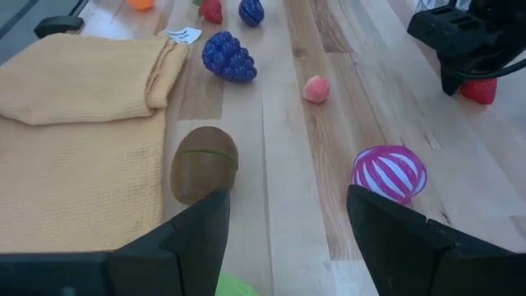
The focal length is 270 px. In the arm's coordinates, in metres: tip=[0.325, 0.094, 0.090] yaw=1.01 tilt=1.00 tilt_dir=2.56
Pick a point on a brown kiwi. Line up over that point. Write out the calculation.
Brown kiwi: pixel (205, 159)
Going straight down, the gripper lands at: (274, 264)
Offset right in the image ≈ -0.052 m
Offset up in the image ≈ 0.062 m
Image right, in the arm's axes = (cos(yaw), sin(yaw)) = (cos(1.01), sin(1.01)) = (0.532, 0.847)
Image up, in the arm's axes = (-sin(yaw), cos(yaw)) = (-0.847, 0.532)
Move = offset right · image right + offset up · image up = -0.052 · (0.532, 0.847) + 0.062 · (-0.847, 0.532) = (-0.080, -0.011) m
New position = tip + move = (0.325, 0.094) + (-0.080, -0.011) = (0.245, 0.083) m
Length of the move = √((-0.080)² + (-0.011)²) = 0.081 m
Lined up to begin with (within 0.02 m)? 0.081 ≥ 0.02, so no
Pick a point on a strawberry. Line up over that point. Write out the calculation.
Strawberry: pixel (479, 90)
Going straight down, the gripper lands at: (274, 264)
Offset right in the image ≈ 0.230 m
Offset up in the image ≈ 0.179 m
Image right, in the arm's axes = (cos(yaw), sin(yaw)) = (cos(1.01), sin(1.01)) = (0.532, 0.847)
Image up, in the arm's axes = (-sin(yaw), cos(yaw)) = (-0.847, 0.532)
Move = offset right · image right + offset up · image up = 0.230 · (0.532, 0.847) + 0.179 · (-0.847, 0.532) = (-0.029, 0.290) m
New position = tip + move = (0.325, 0.094) + (-0.029, 0.290) = (0.296, 0.384) m
Length of the move = √((-0.029)² + 0.290²) = 0.291 m
Lined up to begin with (within 0.02 m)? 0.291 ≥ 0.02, so no
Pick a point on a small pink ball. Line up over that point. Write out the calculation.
Small pink ball: pixel (316, 90)
Going straight down, the gripper lands at: (274, 264)
Offset right in the image ≈ 0.047 m
Offset up in the image ≈ 0.169 m
Image right, in the arm's axes = (cos(yaw), sin(yaw)) = (cos(1.01), sin(1.01)) = (0.532, 0.847)
Image up, in the arm's axes = (-sin(yaw), cos(yaw)) = (-0.847, 0.532)
Move = offset right · image right + offset up · image up = 0.047 · (0.532, 0.847) + 0.169 · (-0.847, 0.532) = (-0.118, 0.130) m
New position = tip + move = (0.325, 0.094) + (-0.118, 0.130) = (0.207, 0.224) m
Length of the move = √((-0.118)² + 0.130²) = 0.176 m
Lined up to begin with (within 0.02 m)? 0.176 ≥ 0.02, so no
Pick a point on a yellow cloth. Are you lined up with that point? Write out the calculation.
Yellow cloth: pixel (86, 85)
Going straight down, the gripper lands at: (274, 264)
Offset right in the image ≈ -0.196 m
Offset up in the image ≈ 0.173 m
Image right, in the arm's axes = (cos(yaw), sin(yaw)) = (cos(1.01), sin(1.01)) = (0.532, 0.847)
Image up, in the arm's axes = (-sin(yaw), cos(yaw)) = (-0.847, 0.532)
Move = offset right · image right + offset up · image up = -0.196 · (0.532, 0.847) + 0.173 · (-0.847, 0.532) = (-0.251, -0.074) m
New position = tip + move = (0.325, 0.094) + (-0.251, -0.074) = (0.074, 0.020) m
Length of the move = √((-0.251)² + (-0.074)²) = 0.262 m
Lined up (within 0.02 m)? 0.262 ≥ 0.02, so no
